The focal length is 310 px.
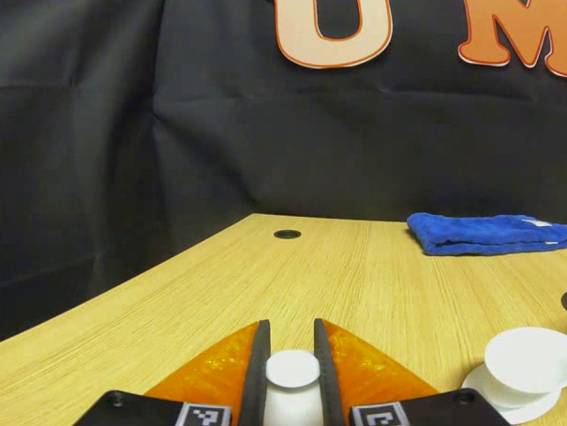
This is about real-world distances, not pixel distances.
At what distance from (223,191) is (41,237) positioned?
48.7 cm

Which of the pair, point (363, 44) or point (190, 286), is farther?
point (363, 44)

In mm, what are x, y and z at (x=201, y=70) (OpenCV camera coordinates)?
(-221, -424, 691)

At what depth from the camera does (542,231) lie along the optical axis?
43.0cm

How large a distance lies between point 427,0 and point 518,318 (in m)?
0.715

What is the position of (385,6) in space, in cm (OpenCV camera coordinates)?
(23.4, -53.1, 49.8)

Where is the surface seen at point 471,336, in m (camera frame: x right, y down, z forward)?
(0.204, 0.157, 0.255)

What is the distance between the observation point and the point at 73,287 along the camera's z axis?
0.502m

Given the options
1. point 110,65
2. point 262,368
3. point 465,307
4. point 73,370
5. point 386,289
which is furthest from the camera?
point 110,65

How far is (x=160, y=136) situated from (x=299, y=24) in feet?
1.602

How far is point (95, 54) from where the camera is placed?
18.77 inches

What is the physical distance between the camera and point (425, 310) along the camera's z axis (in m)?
0.326

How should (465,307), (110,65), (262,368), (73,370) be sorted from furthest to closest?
(110,65) → (465,307) → (73,370) → (262,368)

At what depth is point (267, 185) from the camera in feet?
2.525

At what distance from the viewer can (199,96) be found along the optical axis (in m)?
0.712

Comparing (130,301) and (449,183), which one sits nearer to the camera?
(130,301)

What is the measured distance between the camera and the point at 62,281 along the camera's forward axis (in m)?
0.478

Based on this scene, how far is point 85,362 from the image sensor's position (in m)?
0.206

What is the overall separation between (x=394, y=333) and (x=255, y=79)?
27.00 inches

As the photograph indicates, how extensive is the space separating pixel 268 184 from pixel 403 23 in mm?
563

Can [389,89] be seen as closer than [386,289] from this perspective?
No

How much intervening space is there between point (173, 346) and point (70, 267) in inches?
16.03

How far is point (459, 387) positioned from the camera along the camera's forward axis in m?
0.185
